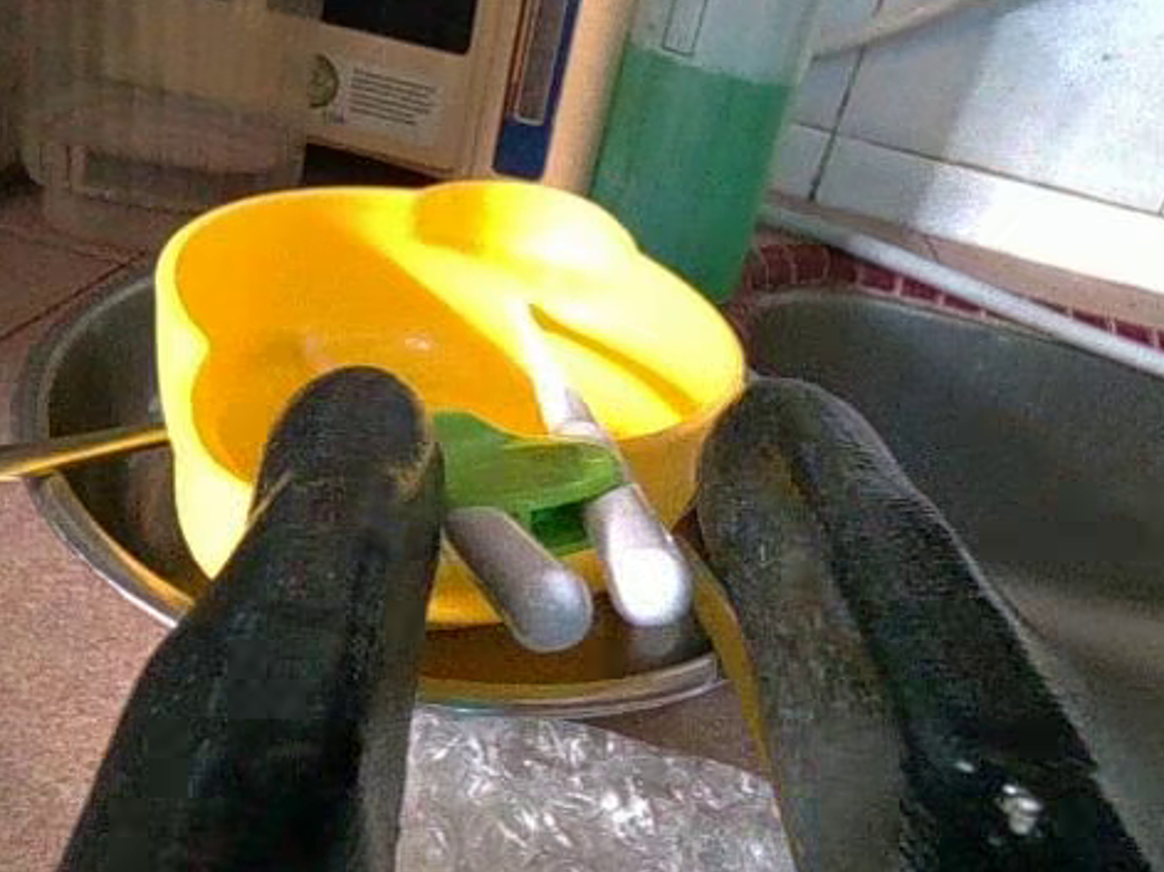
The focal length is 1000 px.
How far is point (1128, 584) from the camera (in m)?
0.467
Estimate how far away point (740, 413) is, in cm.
9.6
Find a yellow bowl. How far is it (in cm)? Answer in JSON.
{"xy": [292, 287], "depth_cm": 21.5}
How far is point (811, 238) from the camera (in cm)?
44.2
